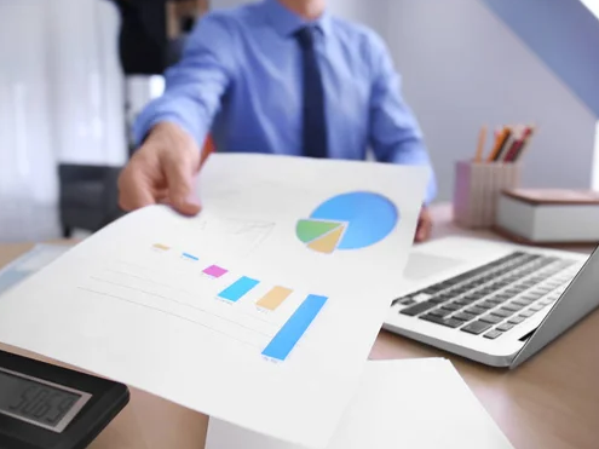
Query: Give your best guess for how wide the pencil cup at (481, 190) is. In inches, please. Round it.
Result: It's about 3 in across.
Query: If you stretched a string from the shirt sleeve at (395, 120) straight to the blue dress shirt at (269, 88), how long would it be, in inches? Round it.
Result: They're about 11 in apart.
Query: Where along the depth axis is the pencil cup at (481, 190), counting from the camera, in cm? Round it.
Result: The depth is 108 cm.
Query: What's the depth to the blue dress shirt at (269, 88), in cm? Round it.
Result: Roughly 138 cm from the viewpoint.
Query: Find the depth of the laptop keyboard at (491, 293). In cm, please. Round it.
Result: Approximately 66 cm.
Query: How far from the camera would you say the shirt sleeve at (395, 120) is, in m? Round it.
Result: Estimated at 1.38 m.
